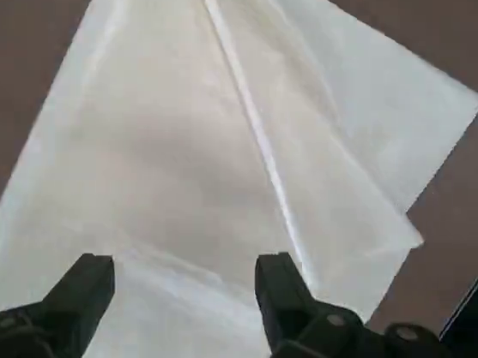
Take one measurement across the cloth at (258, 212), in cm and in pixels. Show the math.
Physical span ≈ 47.0 cm
Edges: (40, 114), (395, 273)
Span in pixels = sqrt((395 - 40)^2 + (273 - 114)^2) = 389 px
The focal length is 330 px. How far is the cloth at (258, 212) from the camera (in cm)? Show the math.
Distance = focal length * physical span / span in pixels = 330 * 47.0 / 389 = 39.9 cm
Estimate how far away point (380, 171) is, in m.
0.391
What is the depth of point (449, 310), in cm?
43.2
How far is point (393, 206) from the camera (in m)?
0.399
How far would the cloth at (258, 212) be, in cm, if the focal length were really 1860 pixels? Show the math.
Distance = focal length * physical span / span in pixels = 1860 * 47.0 / 389 = 224.7 cm
